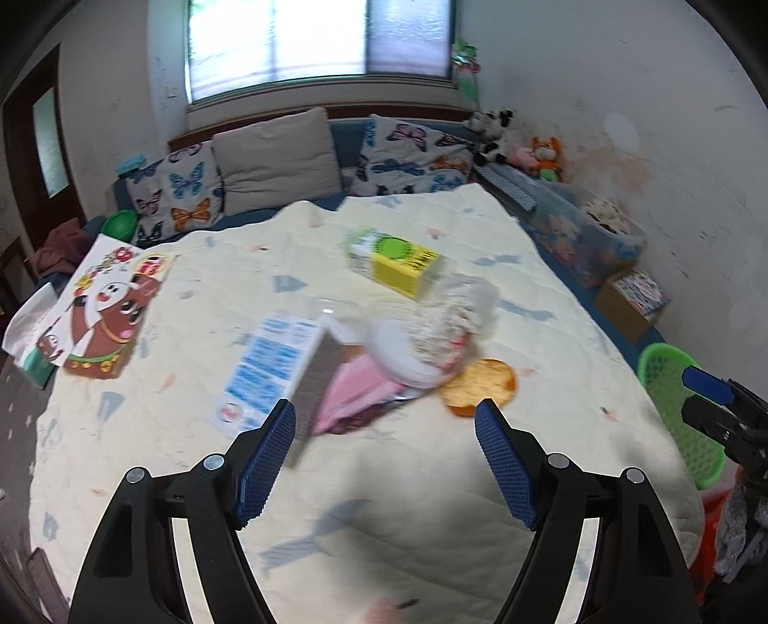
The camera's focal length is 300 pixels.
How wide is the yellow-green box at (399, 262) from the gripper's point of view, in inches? 2.4
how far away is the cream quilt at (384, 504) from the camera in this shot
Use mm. 187
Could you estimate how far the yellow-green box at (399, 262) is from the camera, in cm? 32.1
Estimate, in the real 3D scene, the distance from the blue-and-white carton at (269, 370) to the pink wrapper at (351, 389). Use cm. 6.5
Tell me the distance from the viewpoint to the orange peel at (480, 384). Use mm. 240
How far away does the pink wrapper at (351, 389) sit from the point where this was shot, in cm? 22.6
